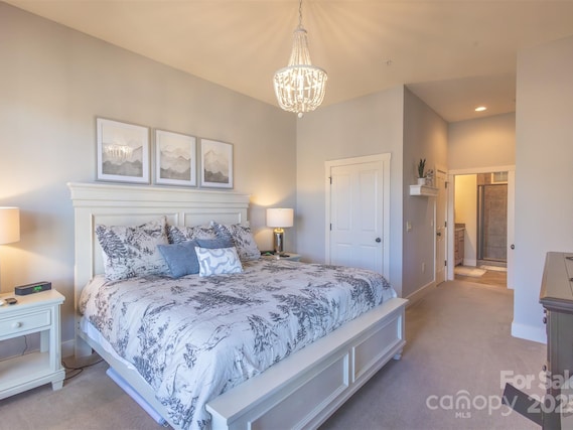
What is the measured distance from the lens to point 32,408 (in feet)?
6.52

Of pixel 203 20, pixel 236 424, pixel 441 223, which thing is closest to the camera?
pixel 236 424

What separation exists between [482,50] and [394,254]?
2.46 m

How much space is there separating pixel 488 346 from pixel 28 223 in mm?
4329

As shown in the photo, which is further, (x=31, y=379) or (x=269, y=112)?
(x=269, y=112)

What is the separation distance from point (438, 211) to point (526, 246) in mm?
2204

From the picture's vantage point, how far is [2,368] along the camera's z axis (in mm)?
2157

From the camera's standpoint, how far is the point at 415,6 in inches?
93.5

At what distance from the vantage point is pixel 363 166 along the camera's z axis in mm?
4334

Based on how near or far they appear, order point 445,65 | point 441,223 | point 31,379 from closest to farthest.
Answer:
point 31,379
point 445,65
point 441,223

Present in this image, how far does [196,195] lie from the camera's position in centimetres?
356

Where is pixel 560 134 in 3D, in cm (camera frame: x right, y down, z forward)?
(265, -78, 295)

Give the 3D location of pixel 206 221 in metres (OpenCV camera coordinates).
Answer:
(-0.98, 0.07, 3.66)

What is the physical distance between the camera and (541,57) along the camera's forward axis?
9.94 ft

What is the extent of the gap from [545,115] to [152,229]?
13.2 ft

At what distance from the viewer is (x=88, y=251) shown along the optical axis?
8.82ft

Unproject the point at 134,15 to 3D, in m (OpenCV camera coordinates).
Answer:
(-1.29, -1.68, 2.51)

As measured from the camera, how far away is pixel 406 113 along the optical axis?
4.01 m

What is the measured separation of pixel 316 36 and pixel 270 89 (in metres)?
1.33

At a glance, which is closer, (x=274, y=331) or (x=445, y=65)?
(x=274, y=331)

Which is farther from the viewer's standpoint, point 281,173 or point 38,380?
point 281,173

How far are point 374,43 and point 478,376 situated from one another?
3071mm

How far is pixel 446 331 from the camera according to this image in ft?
10.9
